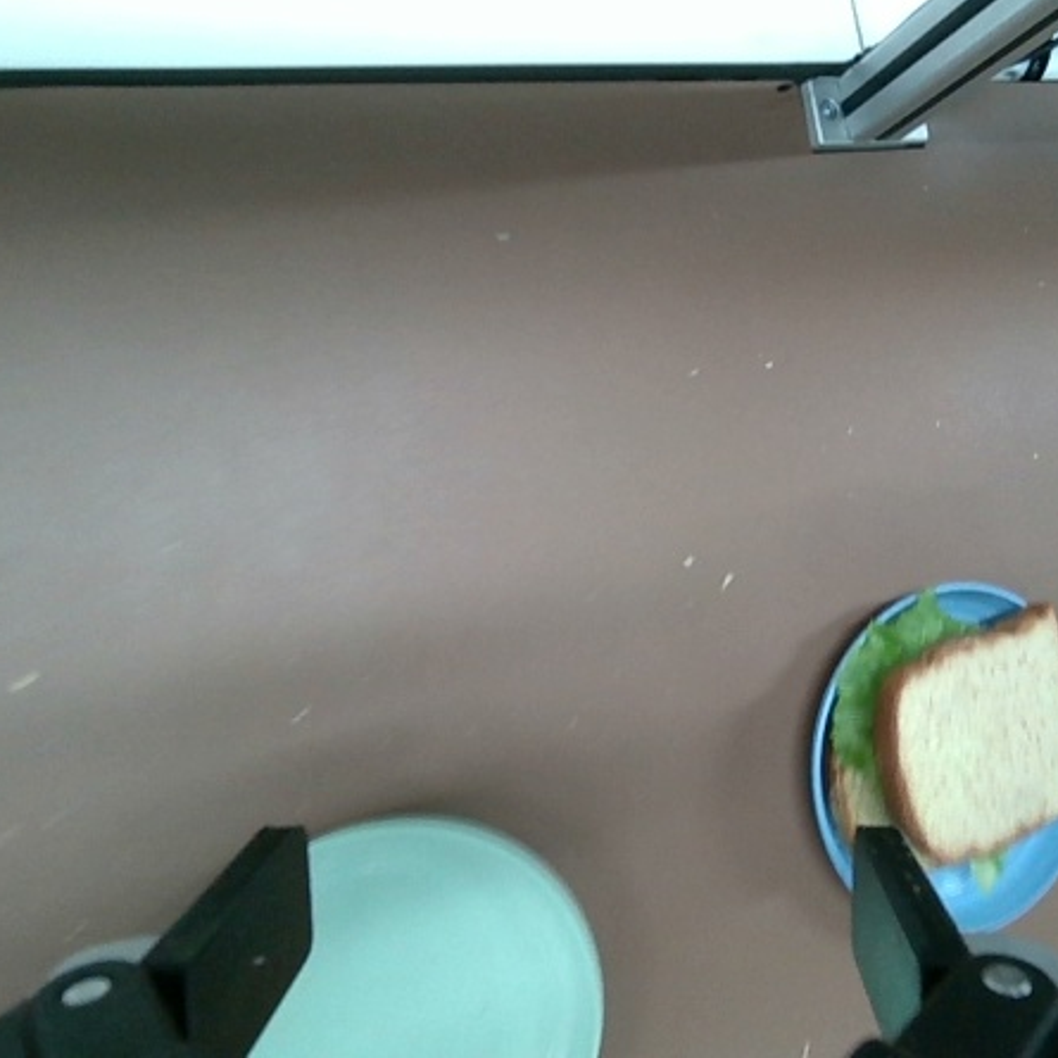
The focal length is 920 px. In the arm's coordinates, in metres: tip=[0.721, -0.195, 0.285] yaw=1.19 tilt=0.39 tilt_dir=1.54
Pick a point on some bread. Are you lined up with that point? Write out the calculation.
Bread: at (975, 726)
Where the gripper would land: (400, 658)
Error right in the picture: about 0.292 m
Error up in the picture: about -0.049 m
Picture right, in the arm's axes = (cos(yaw), sin(yaw)) = (cos(1.19), sin(1.19)) = (0.372, 0.928)
Picture up, in the arm's axes = (-sin(yaw), cos(yaw)) = (-0.928, 0.372)
Move = error right * picture right + error up * picture up = 0.292 * (0.372, 0.928) + (-0.049) * (-0.928, 0.372) = (0.154, 0.253) m
Target = tip + move = (0.721, -0.195) + (0.154, 0.253) = (0.875, 0.058) m
Length of the move = sqrt(0.154^2 + 0.253^2) = 0.296 m
Lined up (within 0.02 m)? 0.296 >= 0.02, so no
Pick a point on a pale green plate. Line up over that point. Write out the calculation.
Pale green plate: at (452, 945)
Where the gripper would land: (400, 658)
Error right in the picture: about 0.022 m
Error up in the picture: about -0.135 m
Picture right, in the arm's axes = (cos(yaw), sin(yaw)) = (cos(1.19), sin(1.19)) = (0.372, 0.928)
Picture up, in the arm's axes = (-sin(yaw), cos(yaw)) = (-0.928, 0.372)
Move = error right * picture right + error up * picture up = 0.022 * (0.372, 0.928) + (-0.135) * (-0.928, 0.372) = (0.133, -0.030) m
Target = tip + move = (0.721, -0.195) + (0.133, -0.030) = (0.854, -0.225) m
Length of the move = sqrt(0.133^2 + (-0.030)^2) = 0.136 m
Already lined up (within 0.02 m)? 0.136 >= 0.02, so no
